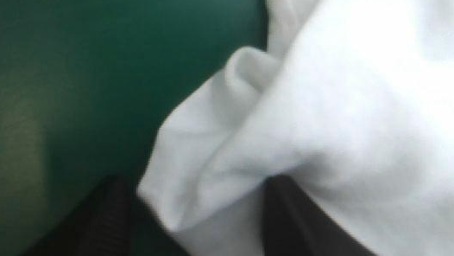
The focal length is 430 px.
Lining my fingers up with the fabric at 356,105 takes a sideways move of 4.0 cm right.
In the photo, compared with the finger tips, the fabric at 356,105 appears higher.
